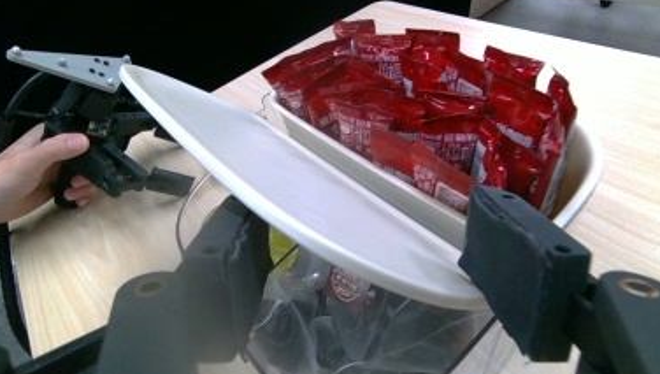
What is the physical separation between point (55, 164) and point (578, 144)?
16.40 inches

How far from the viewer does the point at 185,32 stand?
0.827m

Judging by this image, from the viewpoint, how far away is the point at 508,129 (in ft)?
0.490

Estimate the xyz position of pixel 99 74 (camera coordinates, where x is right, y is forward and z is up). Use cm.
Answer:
(-19.2, 31.8, 9.3)

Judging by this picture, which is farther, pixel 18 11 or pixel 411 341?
pixel 18 11

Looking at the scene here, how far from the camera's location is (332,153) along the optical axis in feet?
0.585

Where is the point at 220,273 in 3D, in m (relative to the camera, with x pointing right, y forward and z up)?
(-0.020, 0.071, -0.016)

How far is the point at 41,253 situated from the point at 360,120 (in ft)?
1.193

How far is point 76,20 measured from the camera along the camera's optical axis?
0.702 m

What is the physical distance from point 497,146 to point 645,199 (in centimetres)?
22.4

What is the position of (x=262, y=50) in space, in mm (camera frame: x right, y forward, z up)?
(-171, 970, 347)

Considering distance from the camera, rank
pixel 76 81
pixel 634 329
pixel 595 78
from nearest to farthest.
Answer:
pixel 634 329, pixel 76 81, pixel 595 78

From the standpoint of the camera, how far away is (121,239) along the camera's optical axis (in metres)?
0.354

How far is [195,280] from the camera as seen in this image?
0.071 metres

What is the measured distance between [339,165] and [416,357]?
0.286 feet

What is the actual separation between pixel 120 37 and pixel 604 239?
84.7cm

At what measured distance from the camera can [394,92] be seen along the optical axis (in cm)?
15.8

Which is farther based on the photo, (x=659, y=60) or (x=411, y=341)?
(x=659, y=60)

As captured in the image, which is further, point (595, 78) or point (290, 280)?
point (595, 78)

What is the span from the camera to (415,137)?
0.151 m

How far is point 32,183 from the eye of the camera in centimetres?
32.9

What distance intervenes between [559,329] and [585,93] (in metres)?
0.381

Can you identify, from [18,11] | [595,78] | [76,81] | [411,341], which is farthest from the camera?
[18,11]
